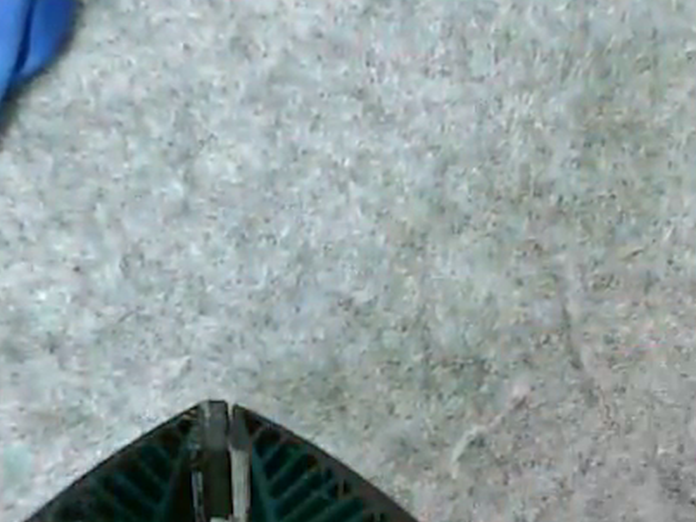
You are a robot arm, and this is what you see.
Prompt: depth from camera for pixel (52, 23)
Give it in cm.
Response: About 13.1 centimeters.

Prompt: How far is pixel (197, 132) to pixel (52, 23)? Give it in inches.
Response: About 1.2 inches.

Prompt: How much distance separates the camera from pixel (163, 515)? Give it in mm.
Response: 99 millimeters, roughly.

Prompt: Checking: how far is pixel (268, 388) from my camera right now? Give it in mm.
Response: It's 140 millimeters away.

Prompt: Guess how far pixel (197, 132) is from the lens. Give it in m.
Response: That's 0.140 meters.

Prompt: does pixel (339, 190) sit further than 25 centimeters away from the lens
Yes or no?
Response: No.

